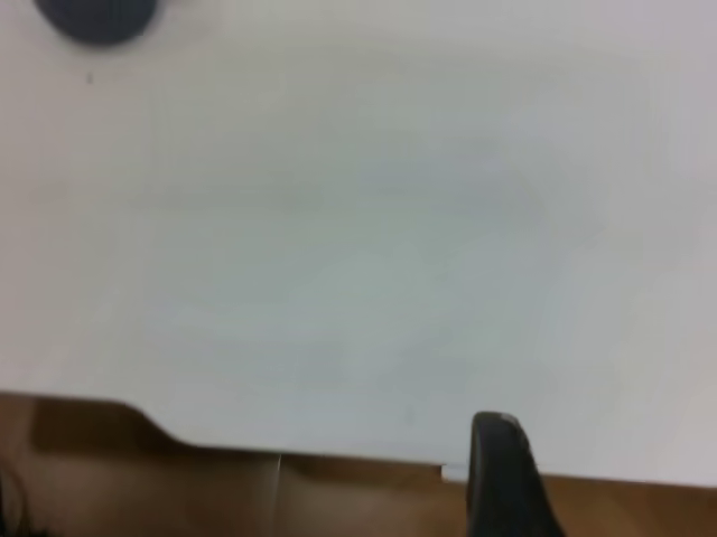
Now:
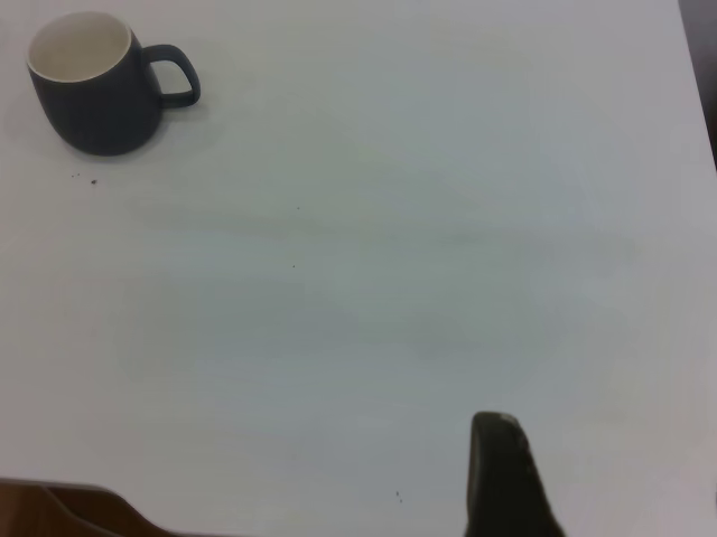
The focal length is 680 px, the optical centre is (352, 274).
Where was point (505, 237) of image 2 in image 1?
[526, 143]
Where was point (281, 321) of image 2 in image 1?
[290, 235]
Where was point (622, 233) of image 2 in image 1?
[650, 138]
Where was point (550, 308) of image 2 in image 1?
[568, 221]
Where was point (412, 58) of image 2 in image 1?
out of view
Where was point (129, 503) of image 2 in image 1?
[147, 416]
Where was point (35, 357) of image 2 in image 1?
[42, 270]
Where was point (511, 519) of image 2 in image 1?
on the gripper
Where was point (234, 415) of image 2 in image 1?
[246, 331]
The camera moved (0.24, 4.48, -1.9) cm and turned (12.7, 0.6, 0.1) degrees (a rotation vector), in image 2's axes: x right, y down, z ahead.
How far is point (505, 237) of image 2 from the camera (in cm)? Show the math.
Same point in image 1: (526, 143)
Lens distortion: small
Without the rotation = (526, 143) rotated by (-12.7, -0.6, -0.1) degrees = (515, 295)
Shift in y = 295 − 237 = 58 px
Pixels from centre = 295 − 274 = 21 px
Depth = (focal length × move down − pixels from centre × move ahead) ÷ shift = (680 × 4.48 − 21 × (-1.9)) ÷ 58 = (3046.4 − (-39.9)) ÷ 58 = 3086.3 ÷ 58 = 53.2 cm
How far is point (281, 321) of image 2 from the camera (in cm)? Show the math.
Same point in image 1: (290, 235)
Lens distortion: small
Without the rotation = (290, 235) rotated by (-12.7, -0.6, -0.1) degrees = (282, 387)
Shift in y = 387 − 321 = 66 px
Pixels from centre = 387 − 274 = 113 px
Depth = (focal length × move down − pixels from centre × move ahead) ÷ shift = (680 × 4.48 − 113 × (-1.9)) ÷ 66 = (3046.4 − (-214.7)) ÷ 66 = 3261.1 ÷ 66 = 49.4 cm
